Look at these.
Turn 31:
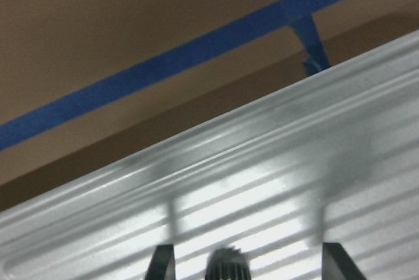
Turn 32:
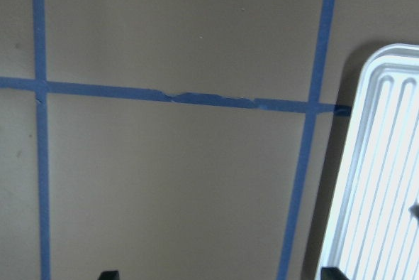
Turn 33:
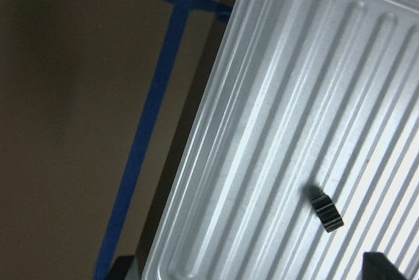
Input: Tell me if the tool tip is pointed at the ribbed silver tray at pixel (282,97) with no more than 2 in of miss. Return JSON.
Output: {"result": false}
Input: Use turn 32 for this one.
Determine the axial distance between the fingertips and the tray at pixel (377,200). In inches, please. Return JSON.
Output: {"result_in": 6.0}
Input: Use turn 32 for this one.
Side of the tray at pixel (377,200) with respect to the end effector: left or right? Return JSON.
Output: {"result": "right"}
